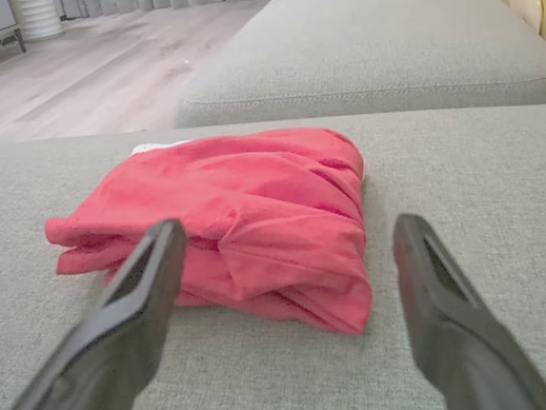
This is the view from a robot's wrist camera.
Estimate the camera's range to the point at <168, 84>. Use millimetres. approximately 2076 mm
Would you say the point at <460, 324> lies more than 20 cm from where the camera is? nope
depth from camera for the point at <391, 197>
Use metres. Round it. approximately 0.33 m
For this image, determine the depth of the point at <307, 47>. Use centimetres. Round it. approximately 77 cm
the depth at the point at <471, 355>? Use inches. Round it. approximately 3 in
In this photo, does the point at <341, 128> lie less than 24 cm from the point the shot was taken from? nope
